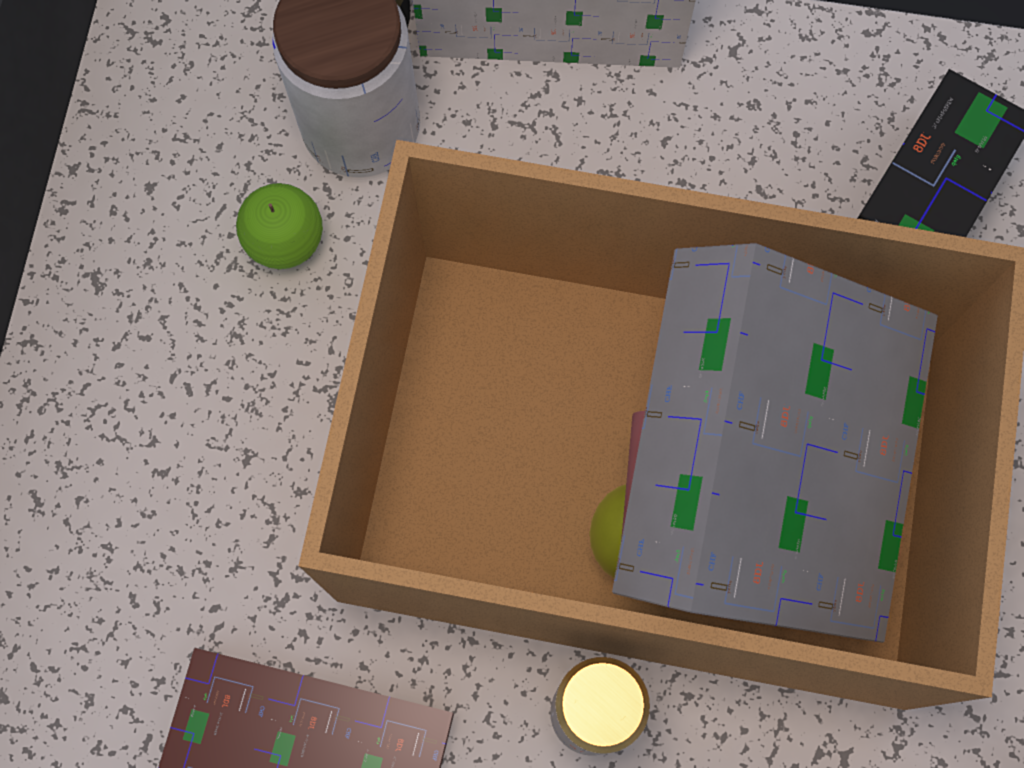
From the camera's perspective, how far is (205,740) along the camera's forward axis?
87.2 centimetres

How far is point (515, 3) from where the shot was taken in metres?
0.95

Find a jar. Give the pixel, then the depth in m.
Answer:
(348, 80), 0.863 m

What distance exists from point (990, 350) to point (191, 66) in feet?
1.98

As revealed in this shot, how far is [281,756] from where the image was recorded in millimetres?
869

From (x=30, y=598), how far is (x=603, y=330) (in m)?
0.43

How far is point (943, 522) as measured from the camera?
852 mm

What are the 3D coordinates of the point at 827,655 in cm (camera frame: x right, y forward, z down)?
(17.0, 74.0, 14.6)

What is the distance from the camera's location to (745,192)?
1.00 metres

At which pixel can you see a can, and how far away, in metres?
[600,707], 0.768 metres

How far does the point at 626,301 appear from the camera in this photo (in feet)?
3.18

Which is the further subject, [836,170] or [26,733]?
[836,170]

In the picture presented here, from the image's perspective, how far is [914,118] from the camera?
1011 millimetres

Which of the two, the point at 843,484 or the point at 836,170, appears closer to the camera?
the point at 843,484

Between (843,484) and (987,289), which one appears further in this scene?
(987,289)

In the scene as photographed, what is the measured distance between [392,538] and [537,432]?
12.2 cm

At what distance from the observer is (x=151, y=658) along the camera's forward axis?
0.91 m

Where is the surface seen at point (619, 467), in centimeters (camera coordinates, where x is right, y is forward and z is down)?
(7.3, 93.8, 5.7)

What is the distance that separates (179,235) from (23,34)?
0.555ft
